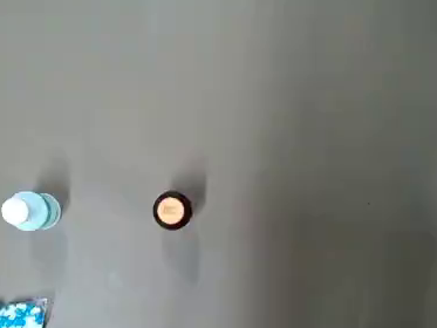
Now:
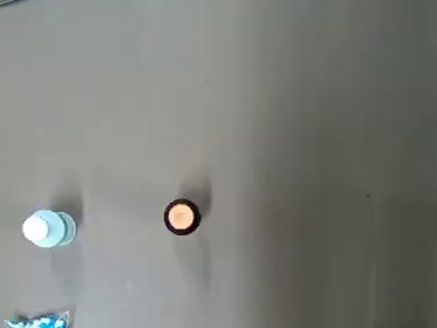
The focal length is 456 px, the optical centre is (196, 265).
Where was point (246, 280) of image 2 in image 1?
[235, 281]
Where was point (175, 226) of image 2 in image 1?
[164, 220]
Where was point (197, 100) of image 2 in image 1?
[199, 87]
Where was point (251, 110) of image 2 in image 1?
[255, 103]
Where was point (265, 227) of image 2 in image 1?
[259, 228]
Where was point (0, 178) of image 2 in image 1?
out of view
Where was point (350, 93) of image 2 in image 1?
[361, 93]
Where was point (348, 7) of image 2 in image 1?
[367, 1]
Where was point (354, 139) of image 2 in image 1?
[360, 143]
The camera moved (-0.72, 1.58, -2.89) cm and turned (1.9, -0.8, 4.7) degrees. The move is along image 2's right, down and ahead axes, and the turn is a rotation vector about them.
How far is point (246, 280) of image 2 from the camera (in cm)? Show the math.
Same point in image 1: (235, 281)
Lens distortion: small
With the camera's turn undone = (235, 281) rotated by (-1.9, 0.8, -4.7) degrees = (243, 293)
Shift in y = 293 - 280 = 13 px
Pixels from centre = 293 - 265 = 28 px
Depth = (focal length · move down - pixels from centre · move ahead) / shift = (456 · 1.58 - 28 · (-2.89)) / 13 = (720.48 - (-80.92)) / 13 = 801.4 / 13 = 61.6 cm
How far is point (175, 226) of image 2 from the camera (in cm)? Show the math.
Same point in image 1: (164, 220)
Lens distortion: small
With the camera's turn undone = (164, 220) rotated by (-1.9, 0.8, -4.7) degrees = (168, 238)
Shift in y = 238 - 226 = 12 px
Pixels from centre = 238 - 265 = -27 px
Depth = (focal length · move down - pixels from centre · move ahead) / shift = (456 · 1.58 - (-27) · (-2.89)) / 12 = (720.48 - 78.03) / 12 = 642.45 / 12 = 53.5 cm
